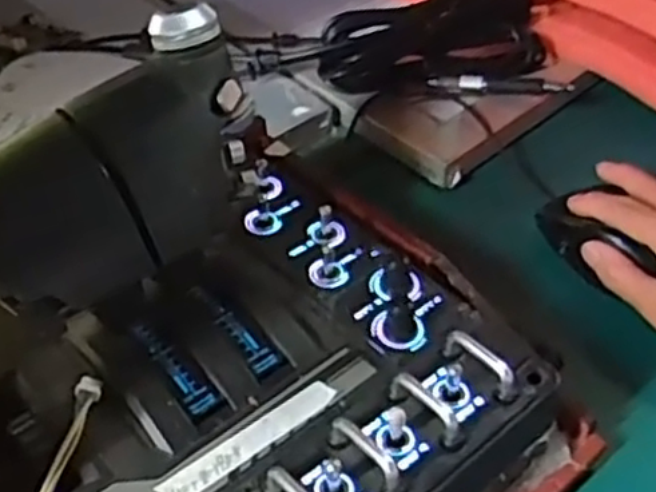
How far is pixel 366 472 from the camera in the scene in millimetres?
327

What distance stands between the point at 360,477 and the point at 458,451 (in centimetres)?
4.0

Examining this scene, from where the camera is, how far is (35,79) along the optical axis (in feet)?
1.92

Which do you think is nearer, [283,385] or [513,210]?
[283,385]

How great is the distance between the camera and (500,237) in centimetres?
52.4

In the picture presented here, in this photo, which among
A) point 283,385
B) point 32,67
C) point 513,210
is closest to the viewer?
point 283,385

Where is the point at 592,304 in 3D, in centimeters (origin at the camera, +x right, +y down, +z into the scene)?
(14.2, 3.0, 47.3)

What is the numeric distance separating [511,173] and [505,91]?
0.06m

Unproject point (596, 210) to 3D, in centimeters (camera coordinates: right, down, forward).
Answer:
(14.4, -2.0, 47.0)

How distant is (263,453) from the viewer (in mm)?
341

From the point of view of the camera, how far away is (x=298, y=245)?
423mm

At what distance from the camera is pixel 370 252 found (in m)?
0.42

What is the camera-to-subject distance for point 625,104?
59.0 cm

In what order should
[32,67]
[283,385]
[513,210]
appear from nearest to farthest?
[283,385] → [513,210] → [32,67]

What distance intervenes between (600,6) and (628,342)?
0.826ft

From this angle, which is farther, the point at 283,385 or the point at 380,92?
the point at 380,92

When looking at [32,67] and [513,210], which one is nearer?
[513,210]

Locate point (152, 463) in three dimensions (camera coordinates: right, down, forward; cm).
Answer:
(-6.8, 8.3, 34.0)

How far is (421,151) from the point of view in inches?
21.69

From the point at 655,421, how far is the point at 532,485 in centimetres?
8.4

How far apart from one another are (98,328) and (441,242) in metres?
0.22

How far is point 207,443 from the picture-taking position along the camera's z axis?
1.133 feet

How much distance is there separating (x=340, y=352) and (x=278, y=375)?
0.093 ft
